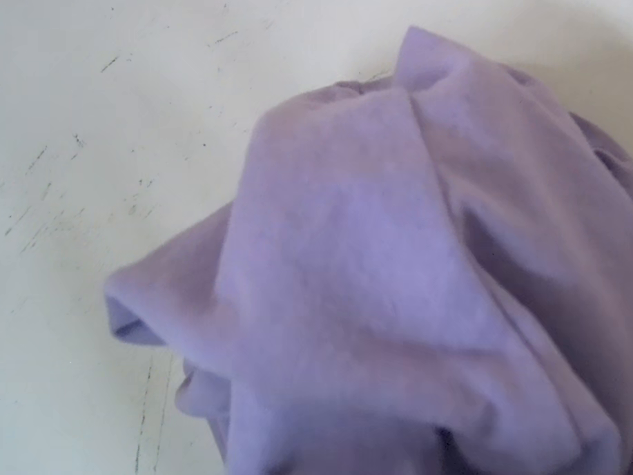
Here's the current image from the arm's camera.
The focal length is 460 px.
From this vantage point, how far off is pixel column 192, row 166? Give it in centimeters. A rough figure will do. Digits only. 24
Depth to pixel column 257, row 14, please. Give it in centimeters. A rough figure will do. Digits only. 24
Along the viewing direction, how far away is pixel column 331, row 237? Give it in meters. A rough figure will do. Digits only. 0.09
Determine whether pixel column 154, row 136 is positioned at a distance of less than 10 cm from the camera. no
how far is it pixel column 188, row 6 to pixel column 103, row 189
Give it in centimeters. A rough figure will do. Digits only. 10
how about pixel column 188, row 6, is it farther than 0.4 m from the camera no
